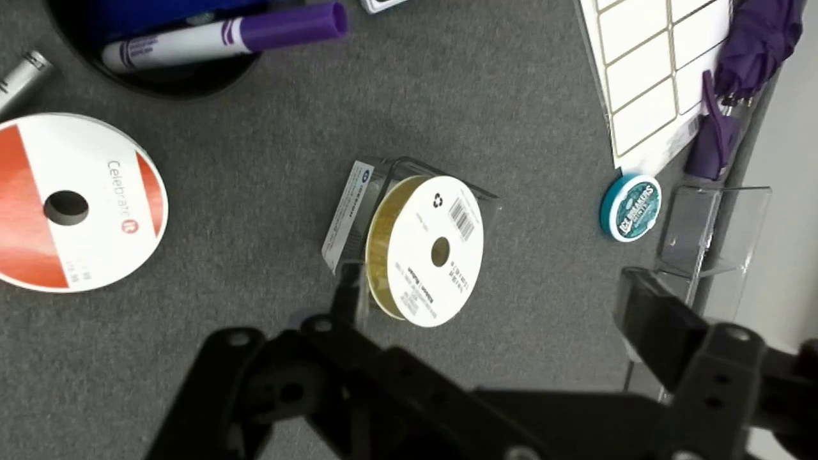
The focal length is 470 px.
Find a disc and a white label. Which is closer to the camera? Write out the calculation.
Disc: at (84, 195), depth ≈ 25.8 cm
White label: at (362, 170), depth ≈ 33.3 cm
Comparison: 25.8 < 33.3
Closer to the camera: disc
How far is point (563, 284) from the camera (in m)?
0.532
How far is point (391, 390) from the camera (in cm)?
8.6
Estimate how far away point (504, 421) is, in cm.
7.6
